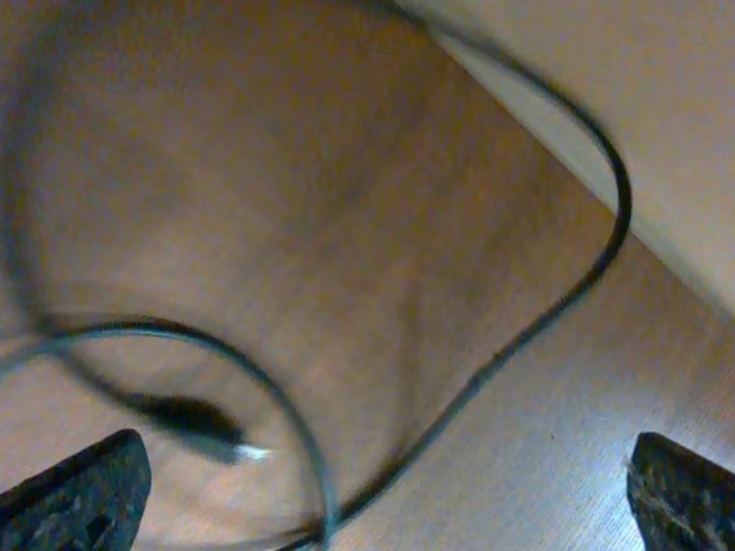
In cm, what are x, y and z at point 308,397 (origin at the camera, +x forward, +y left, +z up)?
(22.5, 2.6, -5.5)

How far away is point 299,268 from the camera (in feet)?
0.729

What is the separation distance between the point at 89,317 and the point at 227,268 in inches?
2.34

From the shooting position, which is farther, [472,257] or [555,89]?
[472,257]

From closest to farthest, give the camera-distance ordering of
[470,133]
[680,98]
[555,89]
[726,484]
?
1. [726,484]
2. [680,98]
3. [555,89]
4. [470,133]

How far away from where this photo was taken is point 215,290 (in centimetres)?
21.8

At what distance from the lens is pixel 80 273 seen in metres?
0.211

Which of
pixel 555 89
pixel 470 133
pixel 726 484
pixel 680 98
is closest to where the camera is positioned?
pixel 726 484

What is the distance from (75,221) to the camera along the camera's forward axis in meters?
0.210

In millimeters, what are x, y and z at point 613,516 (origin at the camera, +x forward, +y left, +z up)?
(249, -127, -125)

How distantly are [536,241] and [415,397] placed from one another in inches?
3.72

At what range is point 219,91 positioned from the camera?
214 millimetres

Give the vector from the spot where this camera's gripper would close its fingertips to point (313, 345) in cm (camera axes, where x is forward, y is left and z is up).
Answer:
(13.0, 2.8, 0.3)

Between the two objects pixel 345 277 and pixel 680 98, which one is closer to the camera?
pixel 680 98

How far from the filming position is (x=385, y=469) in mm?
232

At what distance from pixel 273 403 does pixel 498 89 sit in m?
0.176

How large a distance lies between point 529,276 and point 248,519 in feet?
0.561

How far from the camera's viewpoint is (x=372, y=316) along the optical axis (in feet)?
0.747

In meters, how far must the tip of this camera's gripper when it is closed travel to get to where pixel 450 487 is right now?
0.161

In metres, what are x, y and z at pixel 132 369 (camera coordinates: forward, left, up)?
(0.215, 0.099, -0.040)

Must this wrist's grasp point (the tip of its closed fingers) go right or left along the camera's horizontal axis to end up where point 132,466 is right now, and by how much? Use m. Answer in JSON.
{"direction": "left", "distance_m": 0.047}

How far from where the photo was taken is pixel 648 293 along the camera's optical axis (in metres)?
0.246

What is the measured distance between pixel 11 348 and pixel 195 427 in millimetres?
80

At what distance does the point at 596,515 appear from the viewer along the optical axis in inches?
9.76

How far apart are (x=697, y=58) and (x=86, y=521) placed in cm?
19.3

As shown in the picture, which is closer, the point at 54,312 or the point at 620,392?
the point at 54,312

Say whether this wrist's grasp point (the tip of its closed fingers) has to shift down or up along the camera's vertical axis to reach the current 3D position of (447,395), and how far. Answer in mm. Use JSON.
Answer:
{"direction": "down", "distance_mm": 22}
